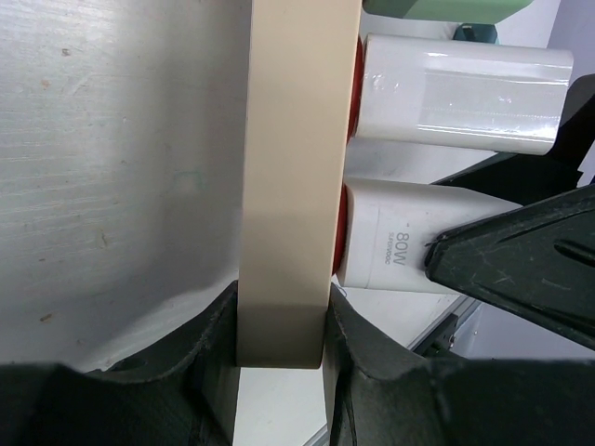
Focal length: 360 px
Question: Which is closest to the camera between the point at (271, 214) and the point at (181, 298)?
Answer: The point at (271, 214).

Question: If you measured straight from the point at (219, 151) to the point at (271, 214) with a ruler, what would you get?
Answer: ~2 inches.

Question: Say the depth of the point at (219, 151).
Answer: ~5 inches.

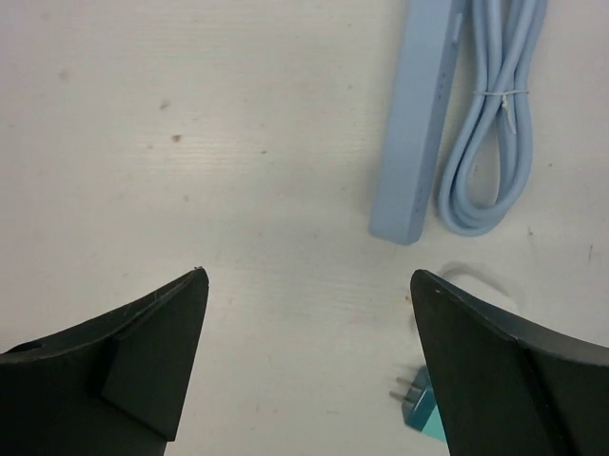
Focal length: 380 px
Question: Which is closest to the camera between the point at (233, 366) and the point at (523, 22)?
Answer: The point at (523, 22).

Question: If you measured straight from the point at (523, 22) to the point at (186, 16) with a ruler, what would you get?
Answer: ~9 inches.

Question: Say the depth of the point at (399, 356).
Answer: ~12 inches.

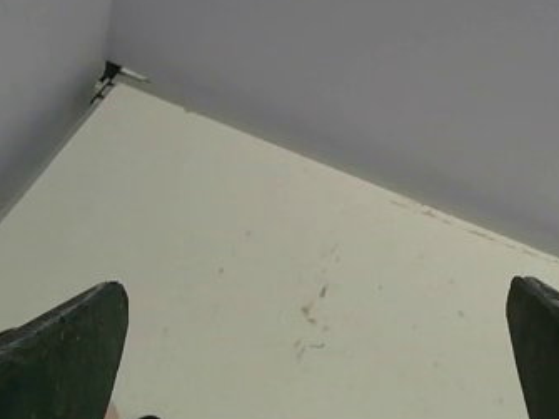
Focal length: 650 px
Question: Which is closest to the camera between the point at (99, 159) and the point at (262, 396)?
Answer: The point at (262, 396).

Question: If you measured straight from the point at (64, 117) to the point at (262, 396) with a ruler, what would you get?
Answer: ~16 inches.

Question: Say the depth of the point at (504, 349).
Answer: ~27 inches.

